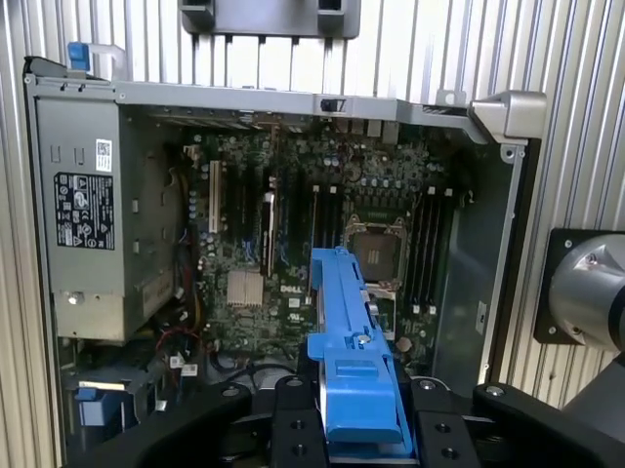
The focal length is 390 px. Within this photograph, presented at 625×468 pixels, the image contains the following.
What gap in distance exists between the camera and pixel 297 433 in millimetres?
91

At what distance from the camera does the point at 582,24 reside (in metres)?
0.452

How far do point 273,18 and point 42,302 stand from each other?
38.8cm

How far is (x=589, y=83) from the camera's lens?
0.464 metres

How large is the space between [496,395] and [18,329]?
0.647 meters

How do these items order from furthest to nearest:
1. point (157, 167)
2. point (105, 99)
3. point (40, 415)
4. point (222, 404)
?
point (40, 415) → point (157, 167) → point (105, 99) → point (222, 404)

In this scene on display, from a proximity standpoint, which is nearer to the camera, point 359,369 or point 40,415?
point 359,369

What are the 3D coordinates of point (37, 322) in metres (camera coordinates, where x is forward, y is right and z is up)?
(0.541, -0.388, -0.117)

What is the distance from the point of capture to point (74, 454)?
0.404m

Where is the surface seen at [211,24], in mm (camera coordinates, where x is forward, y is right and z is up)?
(442, -116, 248)

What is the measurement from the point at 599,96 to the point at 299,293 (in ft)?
1.457

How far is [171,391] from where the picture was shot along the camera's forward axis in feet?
1.520

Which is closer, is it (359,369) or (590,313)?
(359,369)

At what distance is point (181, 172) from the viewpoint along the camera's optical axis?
1.482 feet

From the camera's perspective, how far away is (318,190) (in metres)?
0.458

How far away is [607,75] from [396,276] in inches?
13.81

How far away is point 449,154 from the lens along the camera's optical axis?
47.0 cm

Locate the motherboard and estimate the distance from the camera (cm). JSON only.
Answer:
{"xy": [293, 244], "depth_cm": 49.1}
